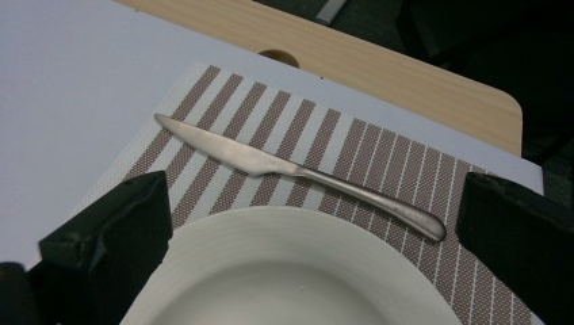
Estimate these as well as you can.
Estimate the real-world distance between the surface at (53, 144) and the knife seen at (291, 168).
[A] 39.4 cm
[B] 17.9 cm
[C] 12.1 cm
[D] 26.6 cm
Answer: [B] 17.9 cm
Work out how far the knife seen at (291, 168) is from the camera's viewpoint.
[A] 5.7 cm
[B] 2.9 cm
[C] 11.1 cm
[D] 21.7 cm
Answer: [D] 21.7 cm
Find the depth of the surface at (339, 129).
[A] 49.9 cm
[B] 5.5 cm
[C] 11.5 cm
[D] 23.9 cm
Answer: [D] 23.9 cm
The surface at (341, 187) — depth?
[A] 12.4 cm
[B] 21.3 cm
[C] 36.6 cm
[D] 62.9 cm
Answer: [B] 21.3 cm
Estimate how far the surface at (339, 129) lies from the surface at (196, 31) in the physical scene.
[A] 39.6 cm
[B] 16.9 cm
[C] 25.8 cm
[D] 60.6 cm
Answer: [B] 16.9 cm
Who's farther from the camera here, the surface at (196, 31) or the surface at (53, 144)?
[A] the surface at (53, 144)
[B] the surface at (196, 31)
Answer: [B] the surface at (196, 31)
